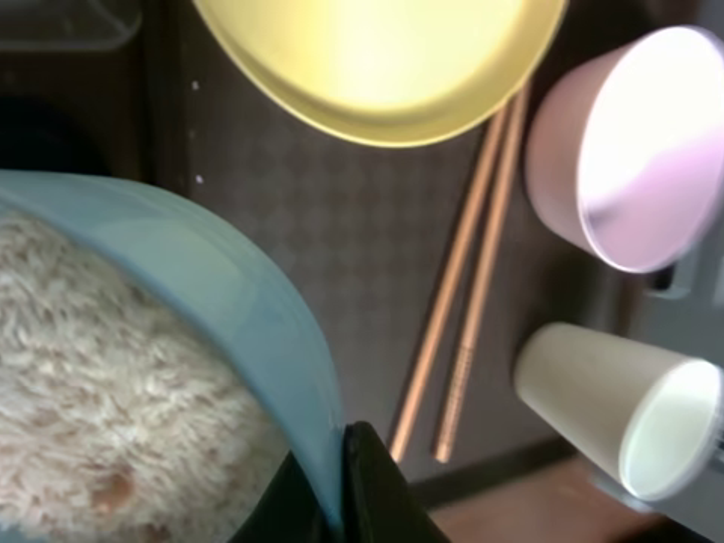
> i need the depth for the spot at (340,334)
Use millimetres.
247 millimetres.
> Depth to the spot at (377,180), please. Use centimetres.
23.5 centimetres.
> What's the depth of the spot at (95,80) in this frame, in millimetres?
172 millimetres.
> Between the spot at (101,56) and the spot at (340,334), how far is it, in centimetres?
15.7 centimetres.
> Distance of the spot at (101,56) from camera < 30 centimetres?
Yep.
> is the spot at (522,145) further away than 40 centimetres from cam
Nope.
